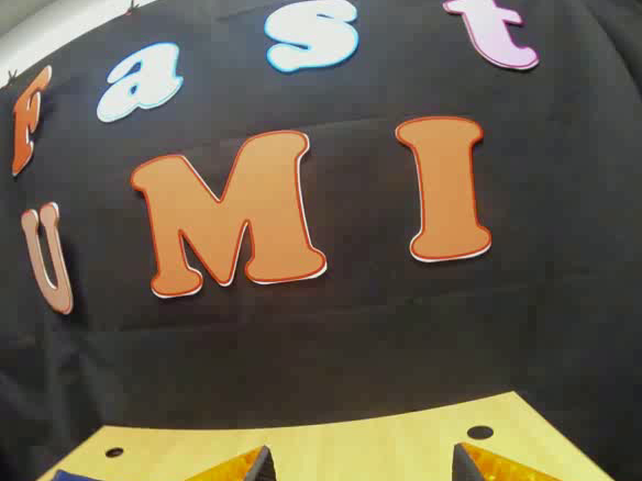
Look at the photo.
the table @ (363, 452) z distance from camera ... 491 mm
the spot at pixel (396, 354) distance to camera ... 588 mm
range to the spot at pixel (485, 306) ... 578 mm
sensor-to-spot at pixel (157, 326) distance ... 598 mm
